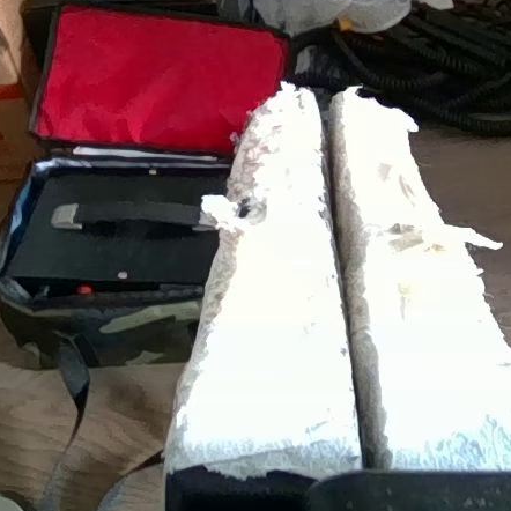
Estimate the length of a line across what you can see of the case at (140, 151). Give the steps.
True size ≈ 41.8 cm
Edge pixels: (84, 361), (177, 14)
Size in pixels = √((177 - 84)² + (361 - 14)²) = 359 px
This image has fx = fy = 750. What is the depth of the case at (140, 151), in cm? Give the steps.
Depth = focal length · true size / size in pixels = 750 · 41.8 / 359 = 87.3 cm
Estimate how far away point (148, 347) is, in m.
0.77
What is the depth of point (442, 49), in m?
1.11
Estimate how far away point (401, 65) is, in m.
1.11
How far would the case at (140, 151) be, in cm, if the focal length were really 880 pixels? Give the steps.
Depth = focal length · true size / size in pixels = 880 · 41.8 / 359 = 102.5 cm
